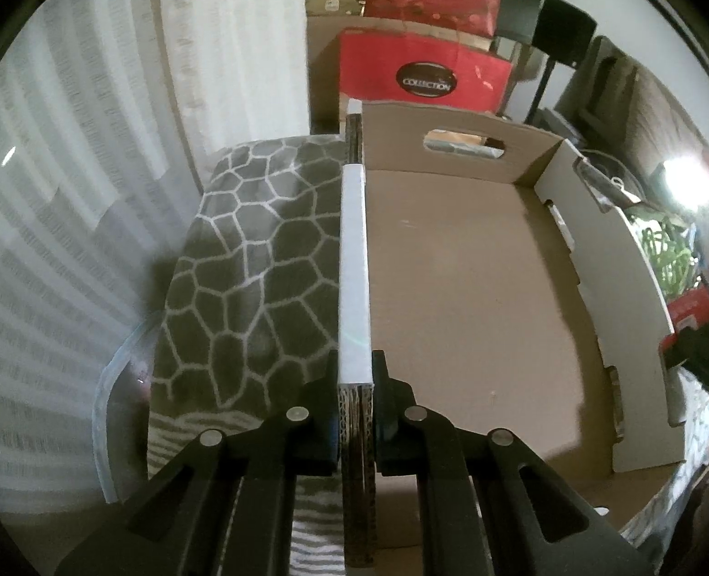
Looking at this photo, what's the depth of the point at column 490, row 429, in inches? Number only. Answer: 4.6
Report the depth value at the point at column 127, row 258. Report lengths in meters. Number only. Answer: 0.249
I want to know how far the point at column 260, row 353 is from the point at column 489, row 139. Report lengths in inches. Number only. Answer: 8.8
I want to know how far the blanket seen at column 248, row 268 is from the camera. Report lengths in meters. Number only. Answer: 0.165
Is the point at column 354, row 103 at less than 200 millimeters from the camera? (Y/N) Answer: Y
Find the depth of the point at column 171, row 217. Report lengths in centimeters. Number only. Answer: 26.8
